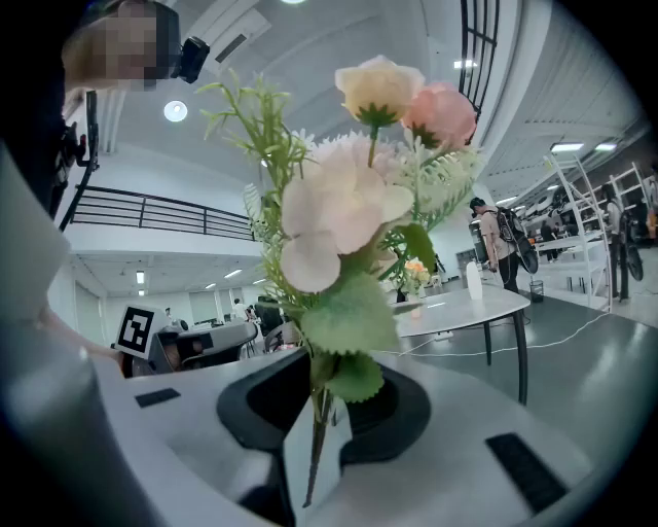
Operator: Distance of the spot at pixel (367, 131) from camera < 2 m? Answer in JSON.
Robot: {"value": false}
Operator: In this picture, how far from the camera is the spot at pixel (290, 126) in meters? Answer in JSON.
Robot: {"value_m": 3.72}
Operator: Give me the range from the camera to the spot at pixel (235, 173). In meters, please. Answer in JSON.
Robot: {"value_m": 4.25}
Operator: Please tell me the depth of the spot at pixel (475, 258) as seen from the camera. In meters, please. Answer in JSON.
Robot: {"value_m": 4.53}
